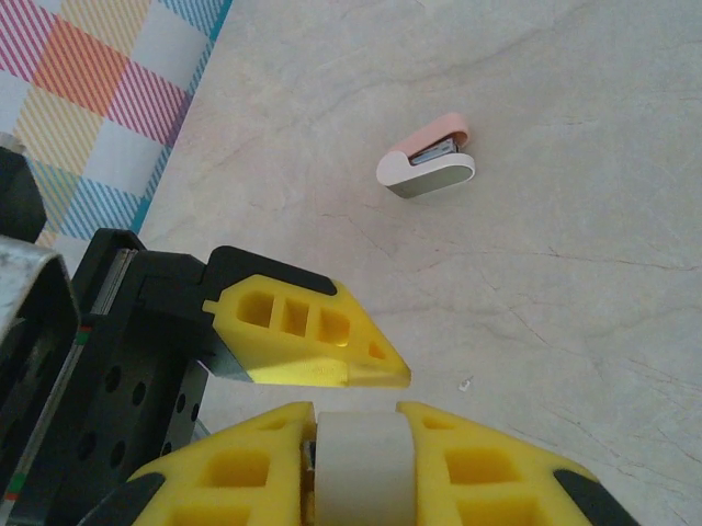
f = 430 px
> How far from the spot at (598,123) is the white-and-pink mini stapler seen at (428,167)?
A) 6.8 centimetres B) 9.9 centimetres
B
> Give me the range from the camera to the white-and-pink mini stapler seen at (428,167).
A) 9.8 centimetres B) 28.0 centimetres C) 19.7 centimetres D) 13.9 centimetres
B
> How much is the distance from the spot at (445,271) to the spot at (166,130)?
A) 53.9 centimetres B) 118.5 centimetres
A
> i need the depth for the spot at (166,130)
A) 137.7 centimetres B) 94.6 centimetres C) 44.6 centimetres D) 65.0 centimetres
D
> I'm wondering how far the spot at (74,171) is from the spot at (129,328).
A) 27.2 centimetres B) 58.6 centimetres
B
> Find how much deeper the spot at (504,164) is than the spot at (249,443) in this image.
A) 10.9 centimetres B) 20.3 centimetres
B
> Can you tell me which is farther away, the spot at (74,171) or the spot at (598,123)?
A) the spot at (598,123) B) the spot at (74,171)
B
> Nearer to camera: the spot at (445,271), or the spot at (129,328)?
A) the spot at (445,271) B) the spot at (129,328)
B
